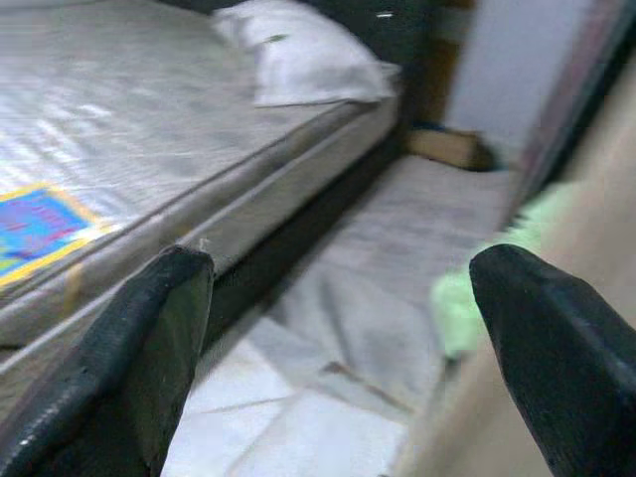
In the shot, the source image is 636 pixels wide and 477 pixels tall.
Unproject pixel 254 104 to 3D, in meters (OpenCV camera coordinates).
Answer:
(-0.152, -0.315, 0.983)

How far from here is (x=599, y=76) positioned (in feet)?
2.492

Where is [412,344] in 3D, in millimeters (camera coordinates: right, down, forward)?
(226, 261, 954)

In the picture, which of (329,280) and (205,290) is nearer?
(205,290)

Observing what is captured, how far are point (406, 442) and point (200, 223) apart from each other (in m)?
0.576

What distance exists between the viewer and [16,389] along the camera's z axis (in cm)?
49.0

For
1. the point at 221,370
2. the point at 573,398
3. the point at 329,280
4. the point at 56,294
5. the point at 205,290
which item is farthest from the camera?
the point at 329,280

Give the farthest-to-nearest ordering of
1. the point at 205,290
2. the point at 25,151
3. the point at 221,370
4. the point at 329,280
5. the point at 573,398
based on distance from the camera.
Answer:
1. the point at 329,280
2. the point at 221,370
3. the point at 25,151
4. the point at 205,290
5. the point at 573,398

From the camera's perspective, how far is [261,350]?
2.986 ft

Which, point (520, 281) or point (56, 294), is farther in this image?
point (56, 294)

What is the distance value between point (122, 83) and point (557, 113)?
103.6 cm

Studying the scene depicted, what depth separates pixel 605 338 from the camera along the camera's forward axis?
6.2cm

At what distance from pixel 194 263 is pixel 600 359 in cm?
7.5

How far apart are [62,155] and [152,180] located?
185 millimetres

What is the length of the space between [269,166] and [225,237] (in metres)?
0.184

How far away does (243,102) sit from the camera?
98.1 cm

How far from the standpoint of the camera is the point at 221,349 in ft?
2.952

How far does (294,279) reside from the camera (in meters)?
1.080

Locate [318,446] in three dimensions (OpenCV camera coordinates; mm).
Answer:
(2, 408, 773)

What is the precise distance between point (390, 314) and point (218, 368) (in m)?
0.431

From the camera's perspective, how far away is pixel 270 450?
758 millimetres

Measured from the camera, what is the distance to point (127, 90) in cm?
97.1

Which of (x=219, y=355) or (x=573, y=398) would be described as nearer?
(x=573, y=398)
